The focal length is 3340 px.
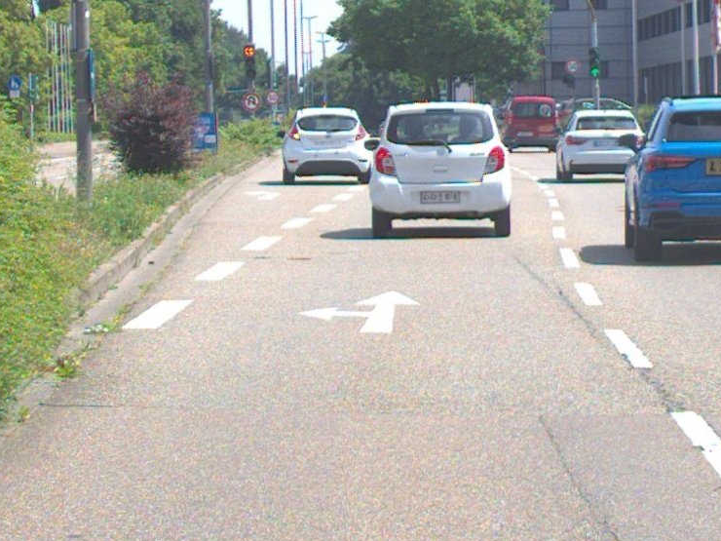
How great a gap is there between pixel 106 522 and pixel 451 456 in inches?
107

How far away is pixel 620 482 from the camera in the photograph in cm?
1353

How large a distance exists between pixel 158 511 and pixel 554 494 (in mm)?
1617

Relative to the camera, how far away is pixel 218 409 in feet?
54.5

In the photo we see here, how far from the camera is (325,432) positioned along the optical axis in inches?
609

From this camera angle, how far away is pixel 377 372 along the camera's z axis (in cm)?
1875

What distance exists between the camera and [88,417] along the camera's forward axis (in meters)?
16.1

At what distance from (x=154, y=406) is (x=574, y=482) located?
3744 millimetres

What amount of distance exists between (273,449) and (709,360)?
5654 mm

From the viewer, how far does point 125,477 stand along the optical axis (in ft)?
44.6

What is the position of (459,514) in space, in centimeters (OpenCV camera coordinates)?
(37, 90, 1248)

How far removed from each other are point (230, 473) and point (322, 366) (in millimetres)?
5284

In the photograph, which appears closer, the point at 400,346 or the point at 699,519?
the point at 699,519

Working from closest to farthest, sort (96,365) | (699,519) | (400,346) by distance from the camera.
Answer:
(699,519) < (96,365) < (400,346)

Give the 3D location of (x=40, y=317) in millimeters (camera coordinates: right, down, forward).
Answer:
(-1591, 232, 16607)

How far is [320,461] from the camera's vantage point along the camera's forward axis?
46.9ft

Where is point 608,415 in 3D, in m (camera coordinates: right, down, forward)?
(1.21, 0.70, 16.32)

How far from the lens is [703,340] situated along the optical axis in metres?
21.3

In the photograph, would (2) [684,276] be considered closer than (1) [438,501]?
No

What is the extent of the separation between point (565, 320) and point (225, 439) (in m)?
8.46

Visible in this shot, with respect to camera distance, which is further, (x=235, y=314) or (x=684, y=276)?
(x=684, y=276)

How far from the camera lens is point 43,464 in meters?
14.0

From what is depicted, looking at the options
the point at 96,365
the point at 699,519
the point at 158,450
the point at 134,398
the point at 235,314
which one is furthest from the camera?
the point at 235,314
